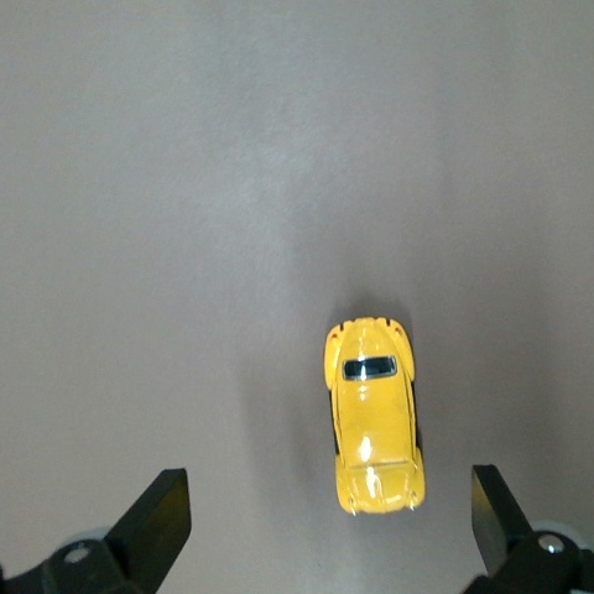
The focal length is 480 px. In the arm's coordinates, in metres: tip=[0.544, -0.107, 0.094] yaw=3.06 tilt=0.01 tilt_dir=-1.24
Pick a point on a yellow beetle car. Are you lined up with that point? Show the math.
Yellow beetle car: at (368, 364)
Spot straight below the gripper: (341, 404)
Gap right in the image ≈ 0.014 m
Gap up in the image ≈ 0.018 m
Image right, in the arm's axes = (cos(yaw), sin(yaw)) = (cos(3.06), sin(3.06)) = (-0.997, 0.082)
Image up, in the arm's axes = (-sin(yaw), cos(yaw)) = (-0.082, -0.997)
Move = gap right × image right + gap up × image up = 0.014 × (-0.997, 0.082) + 0.018 × (-0.082, -0.997) = (-0.015, -0.017) m
Goal = tip + move = (0.544, -0.107) + (-0.015, -0.017) = (0.529, -0.124) m
Length of the move = √((-0.015)² + (-0.017)²) = 0.023 m
Lined up (within 0.02 m)? 0.023 ≥ 0.02, so no
